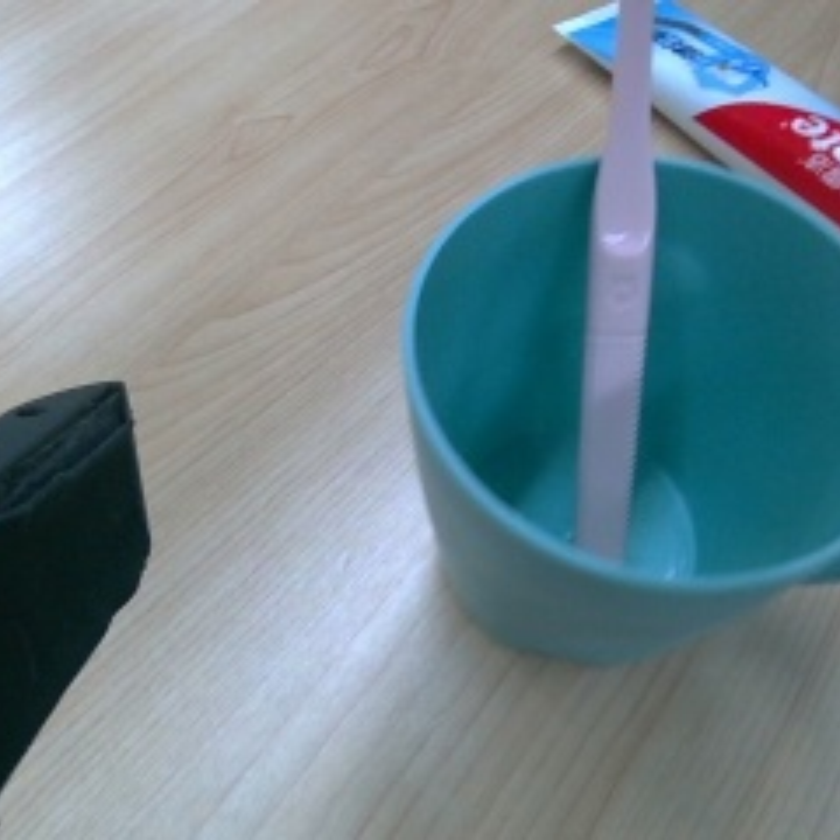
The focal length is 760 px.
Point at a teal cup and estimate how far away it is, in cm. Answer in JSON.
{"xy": [785, 369], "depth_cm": 15.9}
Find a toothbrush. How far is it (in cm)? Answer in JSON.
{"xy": [621, 253], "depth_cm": 14.0}
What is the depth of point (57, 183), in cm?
26.8
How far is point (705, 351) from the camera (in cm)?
17.8
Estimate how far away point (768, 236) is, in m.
0.148
